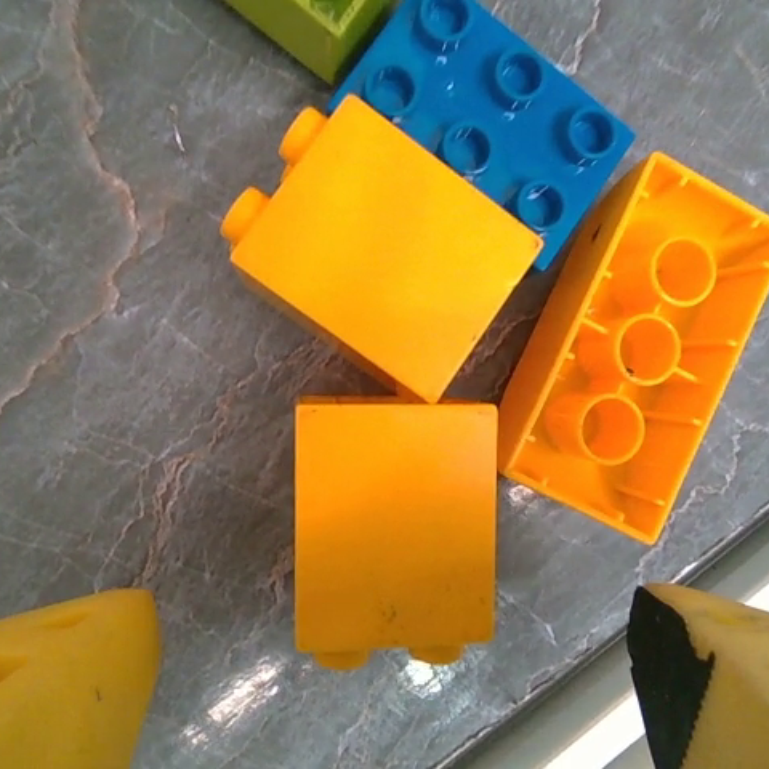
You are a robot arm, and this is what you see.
Which way — left or right — should the gripper slide to avoid the single blue brick @ (491, 112)?
[A] right
[B] left
-> B
In camera-relative terms, what left/right, up/down and forward/back movement carries the lone orange brick @ (394, 521) to the position of the long orange brick @ (643, 361)?
[A] 4.8 cm right, then 2.5 cm up, then 2.2 cm forward
[B] 4.8 cm left, then 2.5 cm up, then 2.2 cm forward
[C] 4.8 cm right, then 2.5 cm down, then 2.2 cm forward
[D] 4.8 cm left, then 2.5 cm down, then 2.2 cm forward
-> A
As seen in this image, should the gripper go up or down to move away from the single blue brick @ (491, 112)?
[A] up
[B] down
-> B
